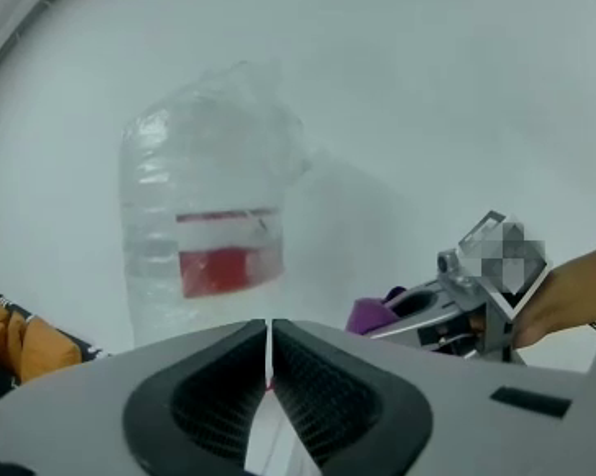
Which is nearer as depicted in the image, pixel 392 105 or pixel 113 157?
pixel 392 105

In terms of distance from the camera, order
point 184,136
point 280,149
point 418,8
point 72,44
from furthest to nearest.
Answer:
point 72,44 > point 418,8 > point 280,149 > point 184,136

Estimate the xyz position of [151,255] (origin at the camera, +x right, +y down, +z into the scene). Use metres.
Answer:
(-0.174, 0.027, 0.268)

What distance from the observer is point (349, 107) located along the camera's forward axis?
0.51 m

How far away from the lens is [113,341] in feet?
2.51

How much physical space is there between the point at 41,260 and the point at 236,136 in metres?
1.30

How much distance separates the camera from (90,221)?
72.8 cm

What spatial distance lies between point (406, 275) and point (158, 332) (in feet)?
1.61

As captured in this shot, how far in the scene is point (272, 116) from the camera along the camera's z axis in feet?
1.12

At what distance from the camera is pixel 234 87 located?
29.4cm

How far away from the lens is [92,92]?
0.67 metres

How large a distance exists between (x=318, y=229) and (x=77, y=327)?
1093mm

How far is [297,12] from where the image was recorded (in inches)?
19.41

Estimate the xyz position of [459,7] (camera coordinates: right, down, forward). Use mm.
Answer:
(436, -553, 409)

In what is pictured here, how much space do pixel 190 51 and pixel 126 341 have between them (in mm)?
1010

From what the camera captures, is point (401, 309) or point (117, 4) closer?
point (401, 309)

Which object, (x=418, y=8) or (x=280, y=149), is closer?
(x=280, y=149)

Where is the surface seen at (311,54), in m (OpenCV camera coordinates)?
(0.046, -0.448, 0.508)

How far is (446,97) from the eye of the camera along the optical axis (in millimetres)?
466

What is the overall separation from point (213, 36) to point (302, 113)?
1.278 feet

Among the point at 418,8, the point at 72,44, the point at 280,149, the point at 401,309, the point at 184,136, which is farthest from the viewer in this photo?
the point at 72,44

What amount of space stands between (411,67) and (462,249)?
0.47m

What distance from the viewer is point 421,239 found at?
526 mm
